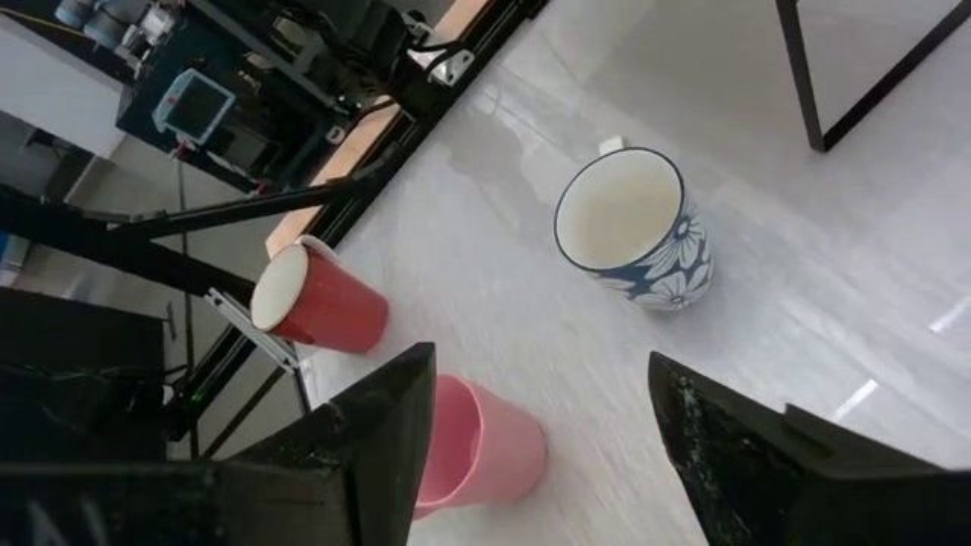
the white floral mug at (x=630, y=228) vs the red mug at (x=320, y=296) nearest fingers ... the white floral mug
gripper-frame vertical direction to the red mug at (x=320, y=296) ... down
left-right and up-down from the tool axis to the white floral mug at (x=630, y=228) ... 75 mm to the right and 21 mm down
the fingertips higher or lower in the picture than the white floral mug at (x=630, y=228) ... lower
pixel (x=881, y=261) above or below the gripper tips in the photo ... above
